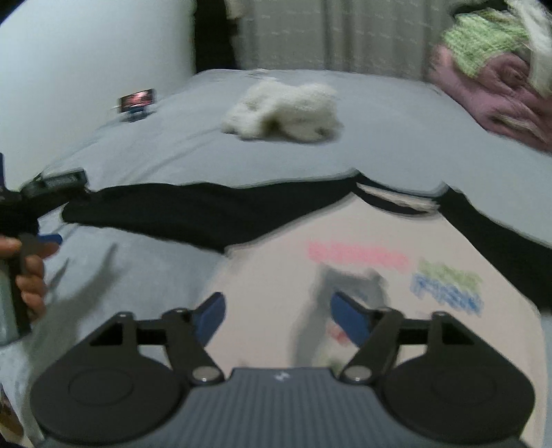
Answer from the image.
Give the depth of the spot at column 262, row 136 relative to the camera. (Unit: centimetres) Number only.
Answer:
52.4
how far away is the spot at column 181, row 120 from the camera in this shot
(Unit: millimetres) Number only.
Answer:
691
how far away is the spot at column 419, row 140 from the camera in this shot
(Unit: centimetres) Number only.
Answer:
49.8
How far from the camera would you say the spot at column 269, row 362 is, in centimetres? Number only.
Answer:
19.7
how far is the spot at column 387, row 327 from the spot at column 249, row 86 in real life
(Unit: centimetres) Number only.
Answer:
110.8
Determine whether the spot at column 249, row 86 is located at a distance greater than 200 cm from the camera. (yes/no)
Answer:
no
